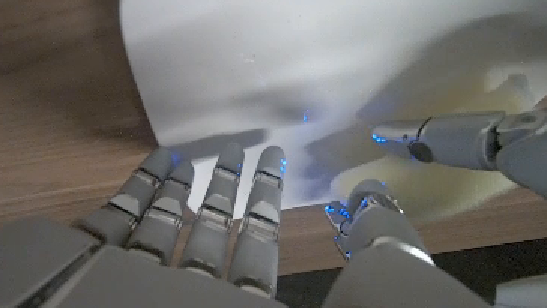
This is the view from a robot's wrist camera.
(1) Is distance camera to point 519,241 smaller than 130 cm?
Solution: yes
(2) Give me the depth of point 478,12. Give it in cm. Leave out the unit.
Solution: 17
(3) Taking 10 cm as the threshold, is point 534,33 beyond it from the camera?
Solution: yes
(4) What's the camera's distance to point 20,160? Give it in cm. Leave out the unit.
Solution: 20
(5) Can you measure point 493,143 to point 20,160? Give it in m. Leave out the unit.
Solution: 0.26
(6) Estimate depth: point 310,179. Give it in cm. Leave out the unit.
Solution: 26
